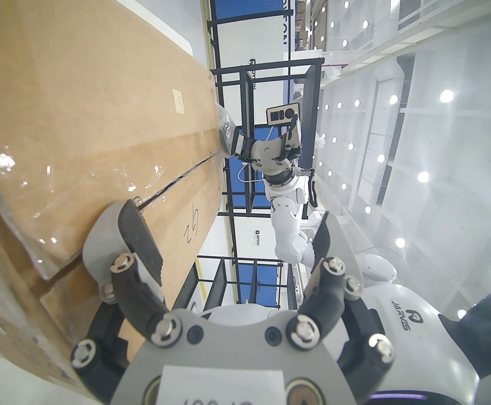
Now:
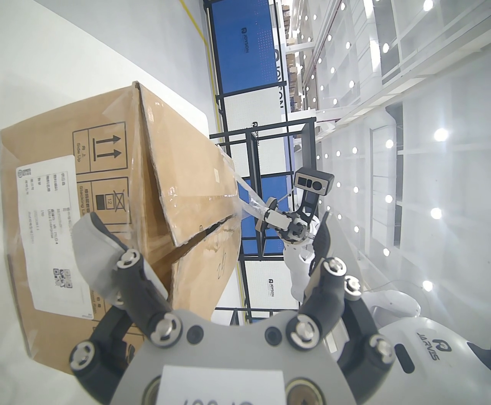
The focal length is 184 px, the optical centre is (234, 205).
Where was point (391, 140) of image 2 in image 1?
[396, 96]
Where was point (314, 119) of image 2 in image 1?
[322, 60]
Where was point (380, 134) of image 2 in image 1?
[386, 87]
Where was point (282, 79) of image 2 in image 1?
[288, 8]
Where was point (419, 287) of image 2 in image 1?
[392, 243]
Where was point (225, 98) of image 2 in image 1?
[219, 25]
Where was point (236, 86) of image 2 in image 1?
[233, 11]
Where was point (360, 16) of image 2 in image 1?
out of view
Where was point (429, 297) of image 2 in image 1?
[399, 253]
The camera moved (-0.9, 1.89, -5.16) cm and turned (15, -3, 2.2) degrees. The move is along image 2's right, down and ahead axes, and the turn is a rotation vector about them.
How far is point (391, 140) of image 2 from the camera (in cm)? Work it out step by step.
Match in image 1: (396, 96)
Lens distortion: too large to triangulate
Estimated depth: about 383.3 cm
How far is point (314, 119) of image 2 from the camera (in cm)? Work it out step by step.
Match in image 1: (322, 60)
Lens distortion: too large to triangulate
Estimated depth: about 89.7 cm
